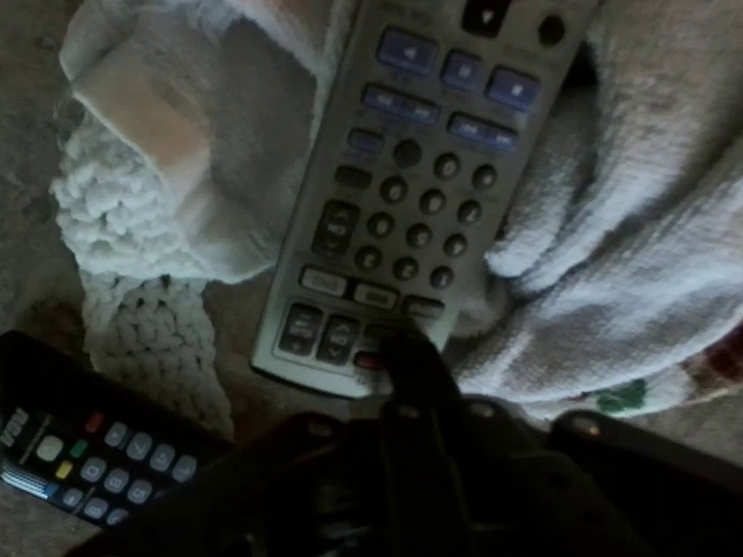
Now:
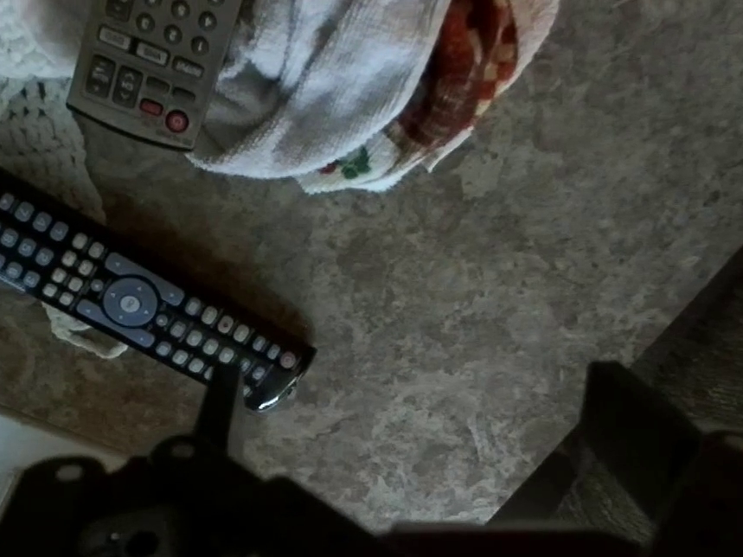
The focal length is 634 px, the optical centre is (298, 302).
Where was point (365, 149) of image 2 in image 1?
[643, 381]
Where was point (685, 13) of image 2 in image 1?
out of view
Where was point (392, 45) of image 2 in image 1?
[732, 263]
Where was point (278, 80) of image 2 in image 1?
[516, 279]
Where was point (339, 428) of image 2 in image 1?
out of view
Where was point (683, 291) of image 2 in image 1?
out of view
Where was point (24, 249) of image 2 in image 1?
[136, 495]
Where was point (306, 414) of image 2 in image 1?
out of view
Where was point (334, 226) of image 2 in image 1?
hidden
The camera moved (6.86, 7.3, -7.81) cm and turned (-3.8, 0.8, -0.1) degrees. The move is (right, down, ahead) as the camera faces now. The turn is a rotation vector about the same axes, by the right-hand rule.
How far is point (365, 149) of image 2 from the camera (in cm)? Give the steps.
Match in image 1: (643, 381)
Lens distortion: small
Without the rotation = (643, 381) rotated by (3.8, -0.8, 0.1) degrees = (629, 339)
Parallax in x = 629 - 365 = 264 px
Pixels from centre = 629 - 298 = 331 px
Depth = (focal length * move right - pixels from centre * move ahead) / parallax = (634 * 6.86 - 331 * (-7.81)) / 264 = (4349.24 - (-2585.11)) / 264 = 6934.35 / 264 = 26.3 cm
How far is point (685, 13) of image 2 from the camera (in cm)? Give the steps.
Match in image 1: out of view, so can't triangulate
Depth by eye: about 28.6 cm
